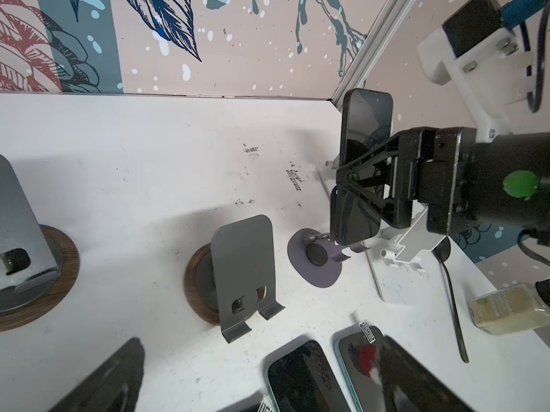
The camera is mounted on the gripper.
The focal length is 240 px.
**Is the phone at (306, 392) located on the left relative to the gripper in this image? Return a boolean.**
False

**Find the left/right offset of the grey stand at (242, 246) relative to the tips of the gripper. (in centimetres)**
1.3 centimeters left

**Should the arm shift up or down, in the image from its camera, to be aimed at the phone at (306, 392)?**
Down

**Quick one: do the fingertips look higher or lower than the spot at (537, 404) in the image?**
Higher

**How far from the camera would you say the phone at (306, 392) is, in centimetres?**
23.6 centimeters

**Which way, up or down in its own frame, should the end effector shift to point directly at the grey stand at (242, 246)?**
Down

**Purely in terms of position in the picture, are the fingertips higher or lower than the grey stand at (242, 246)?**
Lower

